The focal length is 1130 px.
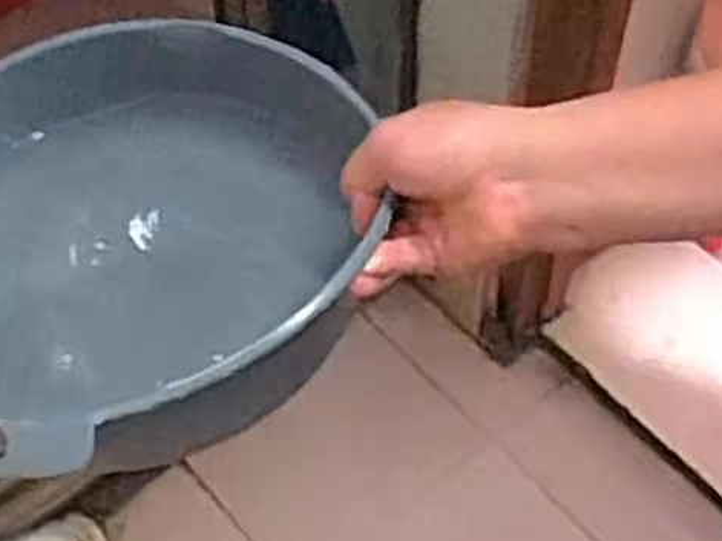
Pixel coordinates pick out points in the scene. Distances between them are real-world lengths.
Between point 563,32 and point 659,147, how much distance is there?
0.904 m

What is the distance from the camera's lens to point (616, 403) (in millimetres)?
1555

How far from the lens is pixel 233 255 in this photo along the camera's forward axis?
579mm

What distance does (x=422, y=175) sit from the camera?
48.7 cm

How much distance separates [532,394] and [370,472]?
9.71 inches

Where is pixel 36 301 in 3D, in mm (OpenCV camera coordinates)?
(-157, 15, 549)

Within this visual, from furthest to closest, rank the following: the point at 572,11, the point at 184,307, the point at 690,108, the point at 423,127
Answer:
the point at 572,11 → the point at 184,307 → the point at 423,127 → the point at 690,108

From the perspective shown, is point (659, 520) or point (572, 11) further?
point (659, 520)

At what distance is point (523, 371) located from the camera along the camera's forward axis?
61.39 inches

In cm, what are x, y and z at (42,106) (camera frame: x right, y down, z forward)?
(-16.9, -8.7, 59.5)

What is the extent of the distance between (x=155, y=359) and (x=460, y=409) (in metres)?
1.040

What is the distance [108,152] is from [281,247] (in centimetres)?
11.3

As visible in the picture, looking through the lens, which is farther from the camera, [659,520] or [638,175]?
[659,520]

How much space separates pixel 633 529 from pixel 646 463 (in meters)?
0.094

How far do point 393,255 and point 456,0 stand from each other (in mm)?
809

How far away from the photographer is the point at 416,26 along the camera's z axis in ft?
4.138

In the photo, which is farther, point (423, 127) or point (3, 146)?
point (3, 146)

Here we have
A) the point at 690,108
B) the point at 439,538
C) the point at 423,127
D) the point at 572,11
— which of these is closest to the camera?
the point at 690,108

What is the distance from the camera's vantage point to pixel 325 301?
1.580 ft

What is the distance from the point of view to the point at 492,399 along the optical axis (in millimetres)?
1548

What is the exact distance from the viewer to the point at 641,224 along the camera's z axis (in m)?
0.463

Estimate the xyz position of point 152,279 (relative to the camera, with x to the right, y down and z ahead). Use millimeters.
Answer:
(-103, 4, 558)

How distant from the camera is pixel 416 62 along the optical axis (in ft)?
4.252
